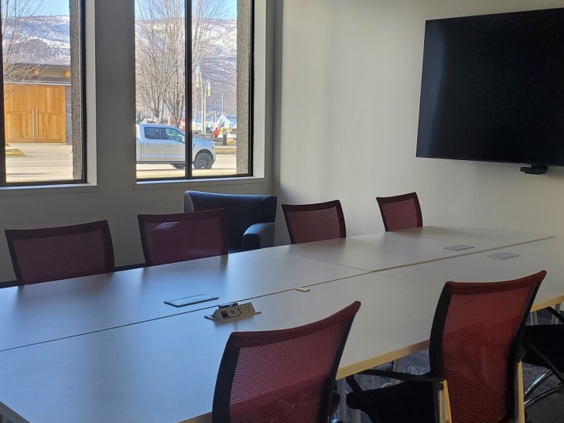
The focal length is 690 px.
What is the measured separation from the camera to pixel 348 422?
3486mm

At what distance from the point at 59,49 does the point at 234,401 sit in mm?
5487

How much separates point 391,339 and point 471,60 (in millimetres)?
3918

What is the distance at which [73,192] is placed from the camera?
6495 mm

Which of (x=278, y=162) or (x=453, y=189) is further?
(x=278, y=162)

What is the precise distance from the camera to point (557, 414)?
12.1 ft

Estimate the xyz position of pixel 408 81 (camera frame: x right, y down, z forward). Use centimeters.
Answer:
(119, -122, 637)

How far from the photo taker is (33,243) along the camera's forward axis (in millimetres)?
3306

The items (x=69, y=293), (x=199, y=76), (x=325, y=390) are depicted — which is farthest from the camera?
(x=199, y=76)

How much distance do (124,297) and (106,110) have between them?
13.2 ft

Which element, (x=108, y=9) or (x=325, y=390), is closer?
(x=325, y=390)

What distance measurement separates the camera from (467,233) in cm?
483

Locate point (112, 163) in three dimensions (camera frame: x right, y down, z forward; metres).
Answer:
(-1.61, -0.46, 6.72)

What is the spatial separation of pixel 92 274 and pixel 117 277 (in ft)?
0.77

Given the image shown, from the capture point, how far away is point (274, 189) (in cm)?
797

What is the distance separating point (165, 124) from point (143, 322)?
15.9ft

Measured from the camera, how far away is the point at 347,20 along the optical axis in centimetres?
690

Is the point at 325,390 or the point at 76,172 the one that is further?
the point at 76,172

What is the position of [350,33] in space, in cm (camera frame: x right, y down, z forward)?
(70, -180, 688)

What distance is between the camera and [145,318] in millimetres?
2657

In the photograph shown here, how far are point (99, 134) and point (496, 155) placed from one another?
364 cm

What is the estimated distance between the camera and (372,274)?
11.2 feet

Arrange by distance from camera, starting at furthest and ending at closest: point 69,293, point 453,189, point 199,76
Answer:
point 199,76, point 453,189, point 69,293
